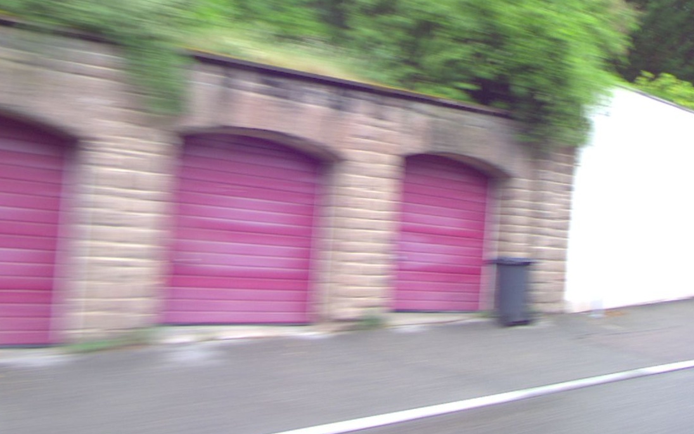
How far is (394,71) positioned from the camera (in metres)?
8.98

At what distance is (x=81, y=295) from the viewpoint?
19.8ft

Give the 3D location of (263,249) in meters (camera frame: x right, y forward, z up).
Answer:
(-1.04, 7.68, -0.39)

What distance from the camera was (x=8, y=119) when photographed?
236 inches

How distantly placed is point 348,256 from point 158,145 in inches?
108

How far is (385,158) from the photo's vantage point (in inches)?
323

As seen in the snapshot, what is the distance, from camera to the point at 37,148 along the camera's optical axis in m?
6.17

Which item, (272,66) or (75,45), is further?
(272,66)

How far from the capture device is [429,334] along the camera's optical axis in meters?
7.53

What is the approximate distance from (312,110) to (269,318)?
2.53 meters

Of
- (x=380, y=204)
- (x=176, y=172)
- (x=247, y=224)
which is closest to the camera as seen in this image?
(x=176, y=172)

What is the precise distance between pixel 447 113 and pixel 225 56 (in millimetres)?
3383

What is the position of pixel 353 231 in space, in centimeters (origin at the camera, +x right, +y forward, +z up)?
(8, 789, -18)

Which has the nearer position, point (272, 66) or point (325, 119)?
point (272, 66)

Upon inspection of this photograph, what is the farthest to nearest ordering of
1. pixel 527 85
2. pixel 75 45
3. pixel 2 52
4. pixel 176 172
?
pixel 527 85, pixel 176 172, pixel 75 45, pixel 2 52

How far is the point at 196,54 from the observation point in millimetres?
6743

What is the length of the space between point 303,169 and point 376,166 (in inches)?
37.3

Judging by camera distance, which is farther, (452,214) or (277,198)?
(452,214)

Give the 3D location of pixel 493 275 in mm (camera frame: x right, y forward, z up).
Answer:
(2030, 8890, -782)

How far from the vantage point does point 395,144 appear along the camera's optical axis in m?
8.31

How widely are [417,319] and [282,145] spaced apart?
283cm

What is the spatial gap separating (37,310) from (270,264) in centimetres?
275

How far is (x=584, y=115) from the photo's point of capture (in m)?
10.0
